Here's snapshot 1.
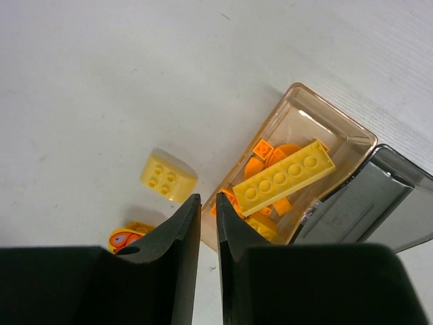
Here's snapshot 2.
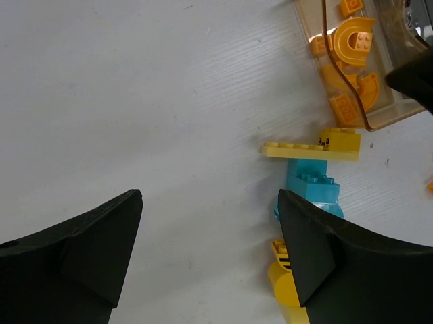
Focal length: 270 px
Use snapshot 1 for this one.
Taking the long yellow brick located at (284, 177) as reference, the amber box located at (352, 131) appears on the right side in the photo.
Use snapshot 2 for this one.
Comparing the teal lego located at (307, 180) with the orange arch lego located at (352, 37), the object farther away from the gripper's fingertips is the orange arch lego.
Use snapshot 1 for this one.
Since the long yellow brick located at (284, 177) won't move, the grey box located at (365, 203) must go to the left in the image to meet it.
